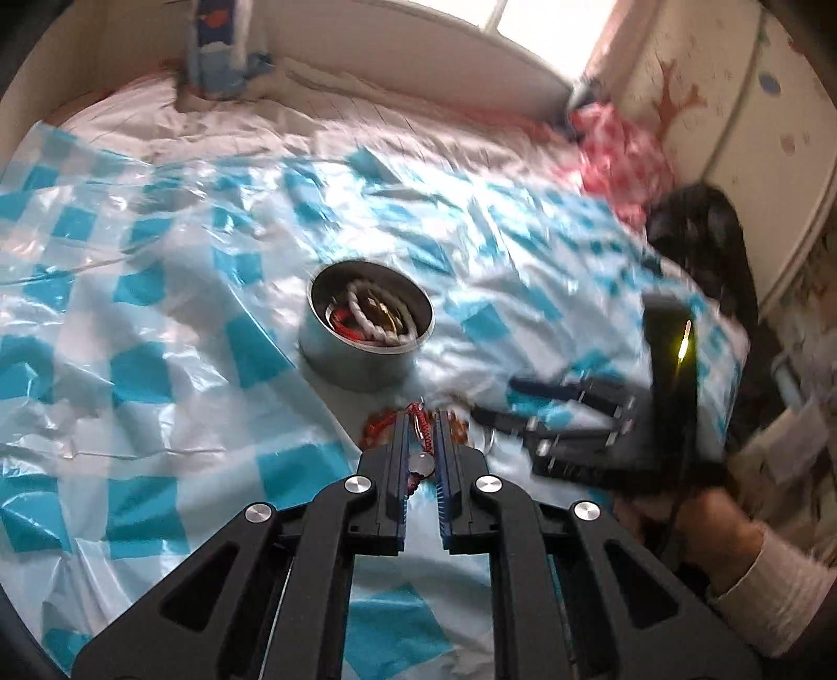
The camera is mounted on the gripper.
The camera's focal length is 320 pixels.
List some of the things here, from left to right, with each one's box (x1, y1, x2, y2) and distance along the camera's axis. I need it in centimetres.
- round metal bowl: [299, 260, 435, 392]; 21.8 cm
- white braided bracelet: [347, 279, 417, 346]; 24.6 cm
- red checkered plastic bag: [553, 103, 675, 233]; 90.6 cm

